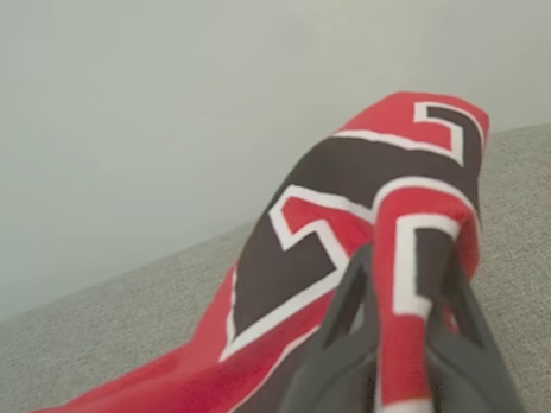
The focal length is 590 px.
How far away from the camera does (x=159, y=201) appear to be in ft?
1.39

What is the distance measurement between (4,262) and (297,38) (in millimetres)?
245

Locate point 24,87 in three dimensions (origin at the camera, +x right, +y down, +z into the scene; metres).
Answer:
(-0.140, -0.068, 0.383)

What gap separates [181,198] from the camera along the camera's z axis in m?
0.42

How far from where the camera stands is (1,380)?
253 mm

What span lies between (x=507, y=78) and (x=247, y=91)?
0.589 ft

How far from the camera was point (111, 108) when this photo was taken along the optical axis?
1.284 ft

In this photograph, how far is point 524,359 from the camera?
0.17 meters

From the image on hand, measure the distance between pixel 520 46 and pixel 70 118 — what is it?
0.29 m

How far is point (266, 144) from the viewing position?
0.41m

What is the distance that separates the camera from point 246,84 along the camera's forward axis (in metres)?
0.39

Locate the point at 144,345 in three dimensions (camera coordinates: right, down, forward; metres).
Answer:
(-0.049, 0.054, 0.241)

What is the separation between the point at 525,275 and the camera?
20.3 cm

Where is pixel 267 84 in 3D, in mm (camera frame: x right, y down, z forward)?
(-4, -77, 390)

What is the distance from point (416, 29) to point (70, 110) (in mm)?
217

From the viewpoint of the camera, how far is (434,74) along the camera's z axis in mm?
391

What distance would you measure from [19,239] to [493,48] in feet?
1.11
